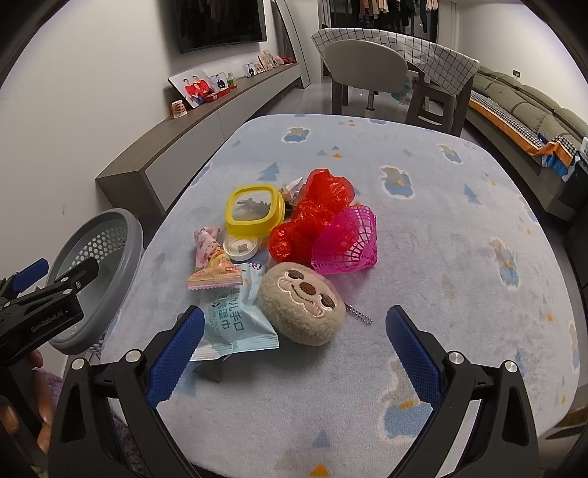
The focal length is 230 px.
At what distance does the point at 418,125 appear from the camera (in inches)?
44.99

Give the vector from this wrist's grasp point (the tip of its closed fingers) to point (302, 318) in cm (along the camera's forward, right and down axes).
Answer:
(2.3, 0.4, 1.0)

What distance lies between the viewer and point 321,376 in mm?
169

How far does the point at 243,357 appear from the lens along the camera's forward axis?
18.2cm

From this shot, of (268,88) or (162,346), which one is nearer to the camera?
(162,346)

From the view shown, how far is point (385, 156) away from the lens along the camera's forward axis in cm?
37.0

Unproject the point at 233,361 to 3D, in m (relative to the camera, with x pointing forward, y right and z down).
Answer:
(0.180, -0.055, 0.098)

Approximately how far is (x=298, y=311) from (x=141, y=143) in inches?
38.56

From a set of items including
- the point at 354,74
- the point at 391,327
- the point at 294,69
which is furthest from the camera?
the point at 294,69

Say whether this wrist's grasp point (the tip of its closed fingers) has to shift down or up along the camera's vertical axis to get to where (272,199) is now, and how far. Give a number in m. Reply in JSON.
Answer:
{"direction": "up", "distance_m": 0.095}

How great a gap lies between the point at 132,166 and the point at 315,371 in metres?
0.788

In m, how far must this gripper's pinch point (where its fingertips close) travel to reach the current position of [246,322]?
0.048

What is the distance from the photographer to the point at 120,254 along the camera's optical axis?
0.372m

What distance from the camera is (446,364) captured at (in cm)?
6.1

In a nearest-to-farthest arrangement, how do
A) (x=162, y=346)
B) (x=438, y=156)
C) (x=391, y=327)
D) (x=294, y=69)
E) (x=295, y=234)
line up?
(x=162, y=346) → (x=391, y=327) → (x=295, y=234) → (x=438, y=156) → (x=294, y=69)

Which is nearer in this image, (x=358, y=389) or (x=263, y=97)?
(x=358, y=389)

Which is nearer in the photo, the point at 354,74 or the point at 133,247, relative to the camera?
the point at 133,247

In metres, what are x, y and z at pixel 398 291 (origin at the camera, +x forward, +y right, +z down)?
(0.211, 0.105, 0.041)

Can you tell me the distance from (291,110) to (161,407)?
225.6 cm

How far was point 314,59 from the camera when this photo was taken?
2.369 metres

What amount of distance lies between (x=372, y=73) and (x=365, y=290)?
3.010 ft

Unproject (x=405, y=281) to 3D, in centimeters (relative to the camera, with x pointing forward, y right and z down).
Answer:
(21.8, 11.7, 3.2)

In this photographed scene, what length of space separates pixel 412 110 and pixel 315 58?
2.290 m

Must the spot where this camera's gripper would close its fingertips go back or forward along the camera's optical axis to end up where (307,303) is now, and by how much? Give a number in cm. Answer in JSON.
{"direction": "forward", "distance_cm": 2.9}

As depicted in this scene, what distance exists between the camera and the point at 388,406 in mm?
145

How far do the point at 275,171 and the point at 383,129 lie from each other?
12.12 inches

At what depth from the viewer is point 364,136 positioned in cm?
42.5
